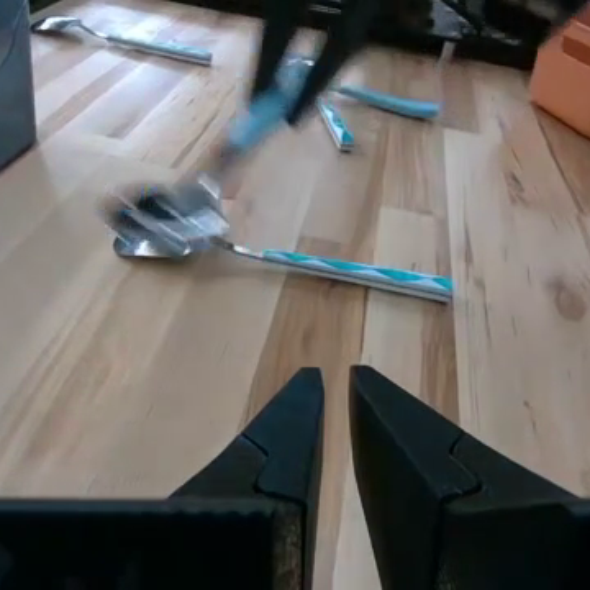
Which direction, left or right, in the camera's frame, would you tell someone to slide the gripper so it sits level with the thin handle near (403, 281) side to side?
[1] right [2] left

1

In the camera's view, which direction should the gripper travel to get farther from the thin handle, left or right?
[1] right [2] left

2

